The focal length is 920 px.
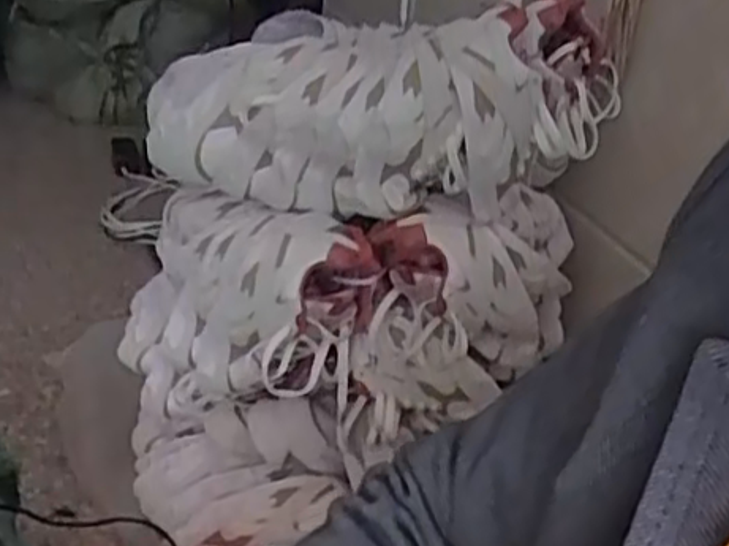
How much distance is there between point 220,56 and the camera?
71.7 centimetres

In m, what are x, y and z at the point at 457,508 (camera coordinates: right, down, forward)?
(0.037, 0.092, 0.364)

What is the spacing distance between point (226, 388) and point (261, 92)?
29.2 centimetres

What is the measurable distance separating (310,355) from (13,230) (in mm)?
559

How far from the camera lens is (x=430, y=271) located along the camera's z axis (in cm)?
77.2

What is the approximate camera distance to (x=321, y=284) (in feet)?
2.591

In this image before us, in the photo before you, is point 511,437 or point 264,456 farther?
point 264,456

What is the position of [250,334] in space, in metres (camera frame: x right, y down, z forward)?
(-0.096, 0.052, 0.783)

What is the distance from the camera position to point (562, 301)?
882 millimetres

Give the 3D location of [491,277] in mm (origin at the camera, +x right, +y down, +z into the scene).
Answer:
(106, 4, 777)

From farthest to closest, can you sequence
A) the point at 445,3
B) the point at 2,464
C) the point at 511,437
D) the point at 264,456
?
1. the point at 445,3
2. the point at 264,456
3. the point at 2,464
4. the point at 511,437

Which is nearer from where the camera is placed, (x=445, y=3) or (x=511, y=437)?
(x=511, y=437)

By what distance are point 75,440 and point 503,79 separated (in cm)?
60.2

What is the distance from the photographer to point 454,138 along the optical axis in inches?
27.41

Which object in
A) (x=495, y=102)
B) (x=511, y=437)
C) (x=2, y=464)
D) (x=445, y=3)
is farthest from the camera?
(x=445, y=3)

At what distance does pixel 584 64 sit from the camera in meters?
0.760

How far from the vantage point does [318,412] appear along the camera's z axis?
874 mm

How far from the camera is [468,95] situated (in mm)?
678

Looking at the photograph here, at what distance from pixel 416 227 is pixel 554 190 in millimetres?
183

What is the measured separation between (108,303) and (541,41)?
2.180ft

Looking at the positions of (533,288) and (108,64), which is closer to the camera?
(533,288)

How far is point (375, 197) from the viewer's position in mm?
743

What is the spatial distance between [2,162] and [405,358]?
604mm
